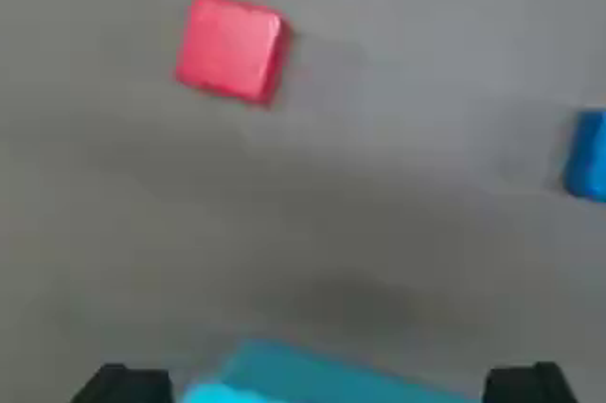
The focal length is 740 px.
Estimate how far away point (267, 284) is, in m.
0.453
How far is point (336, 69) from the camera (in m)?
0.444
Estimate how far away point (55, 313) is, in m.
0.455
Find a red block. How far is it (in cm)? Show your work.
Pixel: (235, 42)
Endpoints: (222, 93), (245, 3)
Size in the image = sqrt((245 - 222)**2 + (93 - 3)**2) = 93 px
Real size ~ 5.0 cm
Distance = focal length * real size / size in the image = 740 * 5.0 / 93 = 39.8 cm
